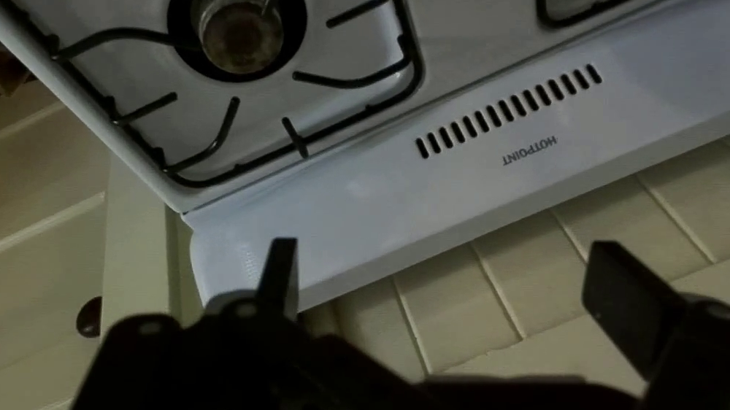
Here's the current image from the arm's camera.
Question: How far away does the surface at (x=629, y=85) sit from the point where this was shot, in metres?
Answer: Roughly 0.445 metres.

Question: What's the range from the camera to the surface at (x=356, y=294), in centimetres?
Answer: Roughly 52.9 centimetres.

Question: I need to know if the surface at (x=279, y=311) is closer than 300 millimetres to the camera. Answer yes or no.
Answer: Yes.

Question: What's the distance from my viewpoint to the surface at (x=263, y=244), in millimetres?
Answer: Roughly 456 millimetres.

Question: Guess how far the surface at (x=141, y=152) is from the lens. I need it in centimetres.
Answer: Roughly 41.5 centimetres.

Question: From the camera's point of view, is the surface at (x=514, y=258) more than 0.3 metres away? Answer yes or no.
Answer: Yes.

